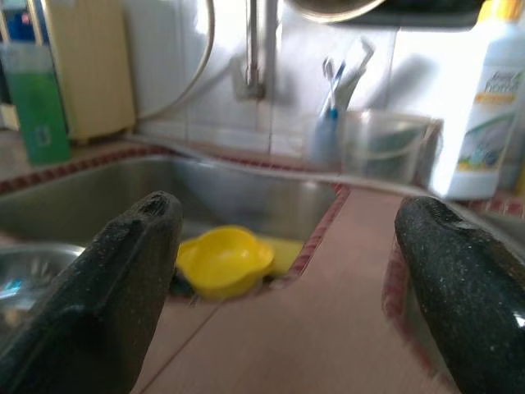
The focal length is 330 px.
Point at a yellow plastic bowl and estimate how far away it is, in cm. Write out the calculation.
Location: (223, 263)
Edges: (193, 285), (253, 235)
Apparent size = sqrt((253 - 193)^2 + (285 - 235)^2) = 78 px
True size: about 10.8 cm
Distance = focal length * true size / apparent size = 330 * 10.8 / 78 = 45.7 cm
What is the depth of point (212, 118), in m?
0.651
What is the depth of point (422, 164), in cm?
44.5
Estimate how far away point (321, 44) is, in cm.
52.1
